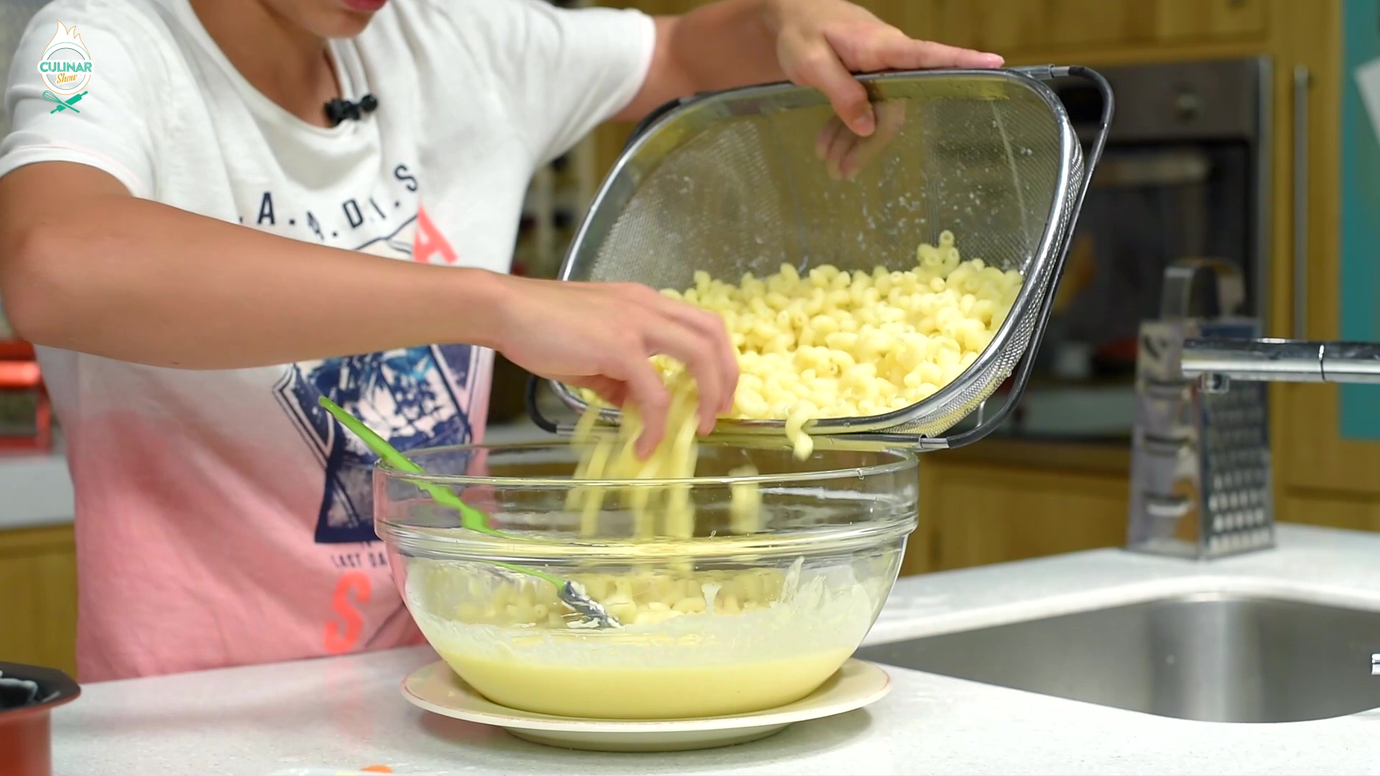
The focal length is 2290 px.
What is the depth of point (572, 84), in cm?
157.8
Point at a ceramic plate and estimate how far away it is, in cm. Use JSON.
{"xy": [643, 733], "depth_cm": 111.1}
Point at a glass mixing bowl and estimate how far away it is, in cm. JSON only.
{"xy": [647, 575], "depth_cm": 109.9}
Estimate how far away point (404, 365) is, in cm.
145.5
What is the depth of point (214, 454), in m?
1.40
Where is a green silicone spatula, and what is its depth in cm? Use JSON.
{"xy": [471, 515], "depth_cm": 112.6}
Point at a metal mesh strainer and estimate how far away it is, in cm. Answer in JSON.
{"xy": [868, 220], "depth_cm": 137.2}
